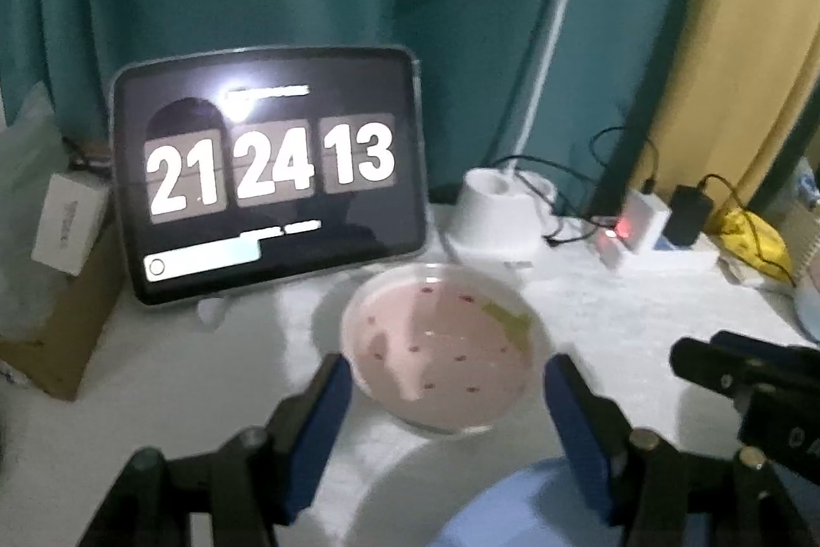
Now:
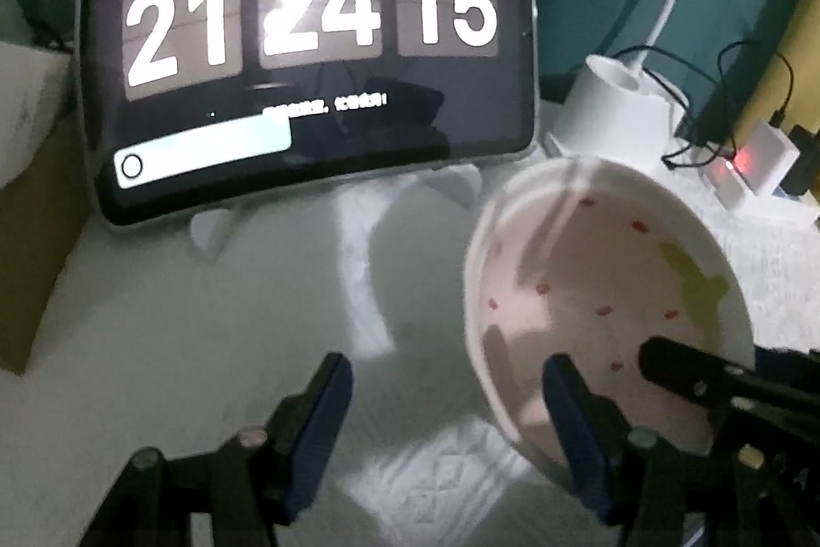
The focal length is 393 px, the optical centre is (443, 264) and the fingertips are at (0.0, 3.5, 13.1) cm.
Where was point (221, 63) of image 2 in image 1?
[213, 202]
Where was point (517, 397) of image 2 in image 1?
[402, 409]
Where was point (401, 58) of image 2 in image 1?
[327, 195]
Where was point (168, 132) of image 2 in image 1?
[180, 246]
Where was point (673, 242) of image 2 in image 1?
[492, 304]
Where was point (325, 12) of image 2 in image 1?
[274, 167]
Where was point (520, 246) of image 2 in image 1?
[387, 319]
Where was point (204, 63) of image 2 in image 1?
[201, 202]
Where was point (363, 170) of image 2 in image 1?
[308, 271]
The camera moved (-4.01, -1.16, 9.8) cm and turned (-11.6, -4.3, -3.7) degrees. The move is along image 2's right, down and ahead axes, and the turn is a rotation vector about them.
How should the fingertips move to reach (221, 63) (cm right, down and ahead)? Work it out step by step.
Same point in image 1: (213, 202)
Lens distortion: too large to triangulate
Estimated depth: about 13.8 cm
Right of the camera: about -10.0 cm
Down from the camera: about -9.0 cm
Offset = (right, down, depth) - fingertips = (-10.0, -9.0, 13.8) - (0.0, 3.5, 13.1) = (-10.0, -12.5, 0.7) cm
Between the fingers? no
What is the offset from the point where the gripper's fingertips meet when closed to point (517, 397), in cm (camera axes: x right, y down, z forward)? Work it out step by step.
Same point in image 1: (402, 409)
Lens distortion: too large to triangulate
Estimated depth: about 14.2 cm
Right of the camera: about 2.8 cm
Down from the camera: about 5.1 cm
Offset = (right, down, depth) - fingertips = (2.8, 5.1, 14.2) - (0.0, 3.5, 13.1) = (2.8, 1.6, 1.1) cm
Between the fingers? no
